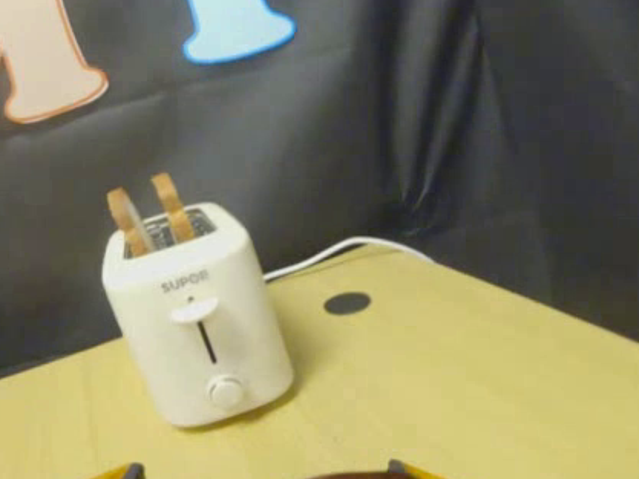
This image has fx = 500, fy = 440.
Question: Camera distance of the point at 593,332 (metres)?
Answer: 0.389 m, roughly.

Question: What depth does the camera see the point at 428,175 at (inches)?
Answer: 28.1 in from the camera.

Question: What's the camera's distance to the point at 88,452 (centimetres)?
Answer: 34.2 cm from the camera.

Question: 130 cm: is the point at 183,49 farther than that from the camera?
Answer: no

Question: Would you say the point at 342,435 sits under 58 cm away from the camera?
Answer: yes

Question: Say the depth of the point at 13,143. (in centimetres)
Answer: Close to 53.9 cm.

